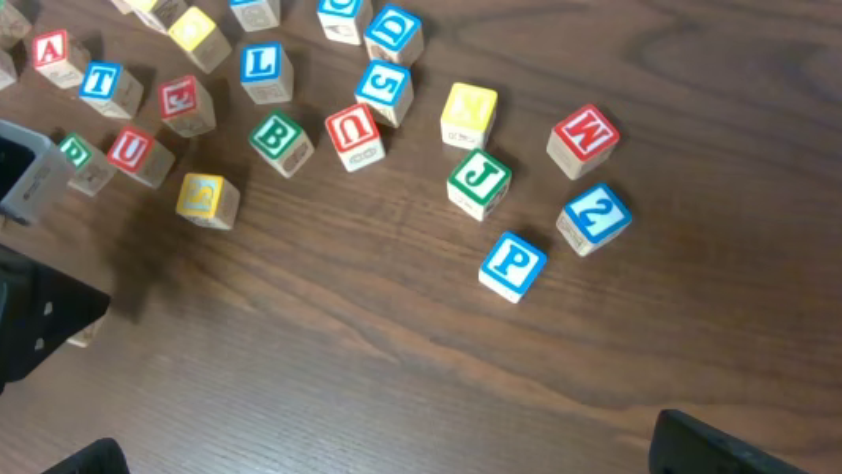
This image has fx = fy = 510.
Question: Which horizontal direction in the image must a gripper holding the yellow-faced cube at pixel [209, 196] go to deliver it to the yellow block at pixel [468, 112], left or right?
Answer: Right.

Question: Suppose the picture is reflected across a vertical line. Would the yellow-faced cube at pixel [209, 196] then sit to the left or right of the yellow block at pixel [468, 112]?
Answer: Right.

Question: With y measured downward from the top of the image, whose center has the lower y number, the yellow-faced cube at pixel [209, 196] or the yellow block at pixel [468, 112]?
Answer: The yellow block.

